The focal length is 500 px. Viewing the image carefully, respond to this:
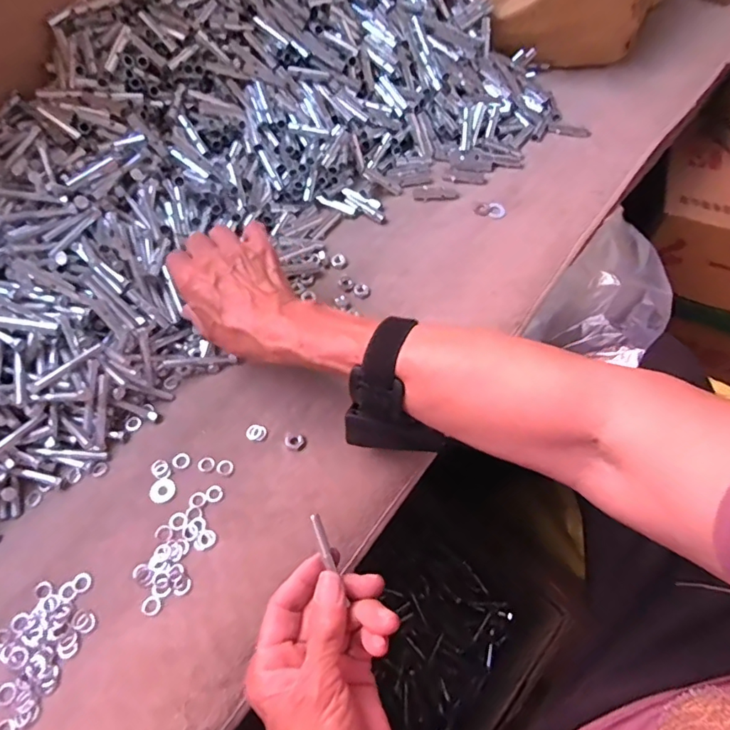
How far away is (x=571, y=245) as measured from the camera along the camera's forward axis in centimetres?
47.6

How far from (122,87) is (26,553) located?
0.409 meters

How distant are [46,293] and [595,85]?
2.059 feet

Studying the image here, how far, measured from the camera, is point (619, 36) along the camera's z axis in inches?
23.60

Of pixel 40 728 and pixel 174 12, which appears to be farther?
pixel 174 12

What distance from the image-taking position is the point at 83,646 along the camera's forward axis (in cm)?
32.2

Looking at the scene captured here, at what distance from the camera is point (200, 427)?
1.304ft

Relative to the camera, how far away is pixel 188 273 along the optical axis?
1.176 ft

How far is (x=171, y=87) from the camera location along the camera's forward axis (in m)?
0.494

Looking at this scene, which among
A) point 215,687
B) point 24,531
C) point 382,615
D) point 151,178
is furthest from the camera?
point 151,178

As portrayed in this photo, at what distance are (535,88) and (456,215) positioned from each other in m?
0.207

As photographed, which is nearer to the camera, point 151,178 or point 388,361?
point 388,361

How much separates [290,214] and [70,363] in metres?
0.235

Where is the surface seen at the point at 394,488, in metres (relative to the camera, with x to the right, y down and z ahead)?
(0.023, 0.095, 0.386)

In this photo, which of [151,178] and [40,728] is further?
[151,178]

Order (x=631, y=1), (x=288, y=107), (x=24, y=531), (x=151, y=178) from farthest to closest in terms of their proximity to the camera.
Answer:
(x=631, y=1) → (x=288, y=107) → (x=151, y=178) → (x=24, y=531)

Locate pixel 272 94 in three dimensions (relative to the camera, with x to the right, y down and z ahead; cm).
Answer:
(-9.3, -27.3, 50.8)

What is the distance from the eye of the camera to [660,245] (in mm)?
661

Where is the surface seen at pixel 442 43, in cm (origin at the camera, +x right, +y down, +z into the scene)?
(8.3, -34.6, 54.0)

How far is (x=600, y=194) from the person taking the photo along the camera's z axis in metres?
0.508

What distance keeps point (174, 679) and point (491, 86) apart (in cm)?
61.2

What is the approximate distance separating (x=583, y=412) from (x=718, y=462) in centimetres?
5.8

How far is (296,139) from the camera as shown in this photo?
50.5 centimetres
